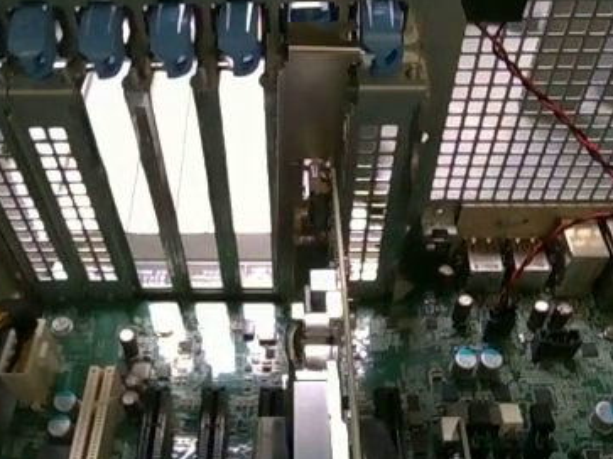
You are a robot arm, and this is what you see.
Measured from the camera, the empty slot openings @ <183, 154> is 336 millimetres away.
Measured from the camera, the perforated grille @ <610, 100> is 221 millimetres away.
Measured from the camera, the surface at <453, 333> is 265 millimetres away.
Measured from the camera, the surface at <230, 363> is 255 millimetres away.
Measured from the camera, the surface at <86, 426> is 225 millimetres away.
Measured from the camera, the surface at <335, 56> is 188 millimetres away.
